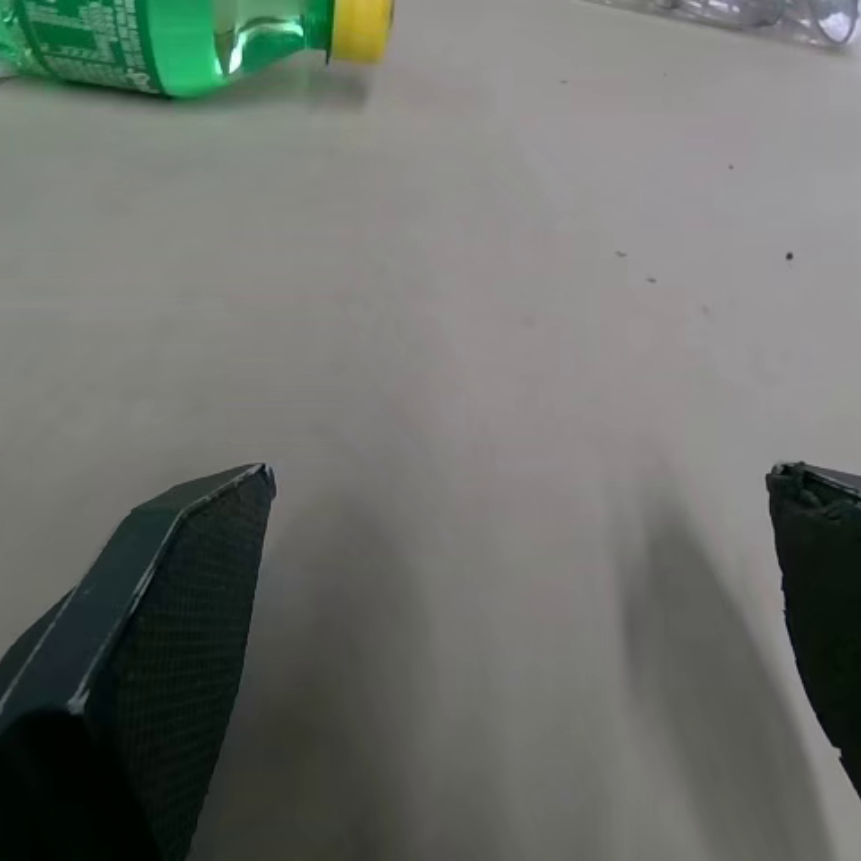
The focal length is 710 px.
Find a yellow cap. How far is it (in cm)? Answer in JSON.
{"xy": [370, 27], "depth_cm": 19.4}
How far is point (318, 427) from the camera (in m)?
0.126
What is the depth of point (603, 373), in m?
0.149
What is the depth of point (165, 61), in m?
0.183
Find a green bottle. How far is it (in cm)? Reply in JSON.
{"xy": [151, 45], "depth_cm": 17.8}
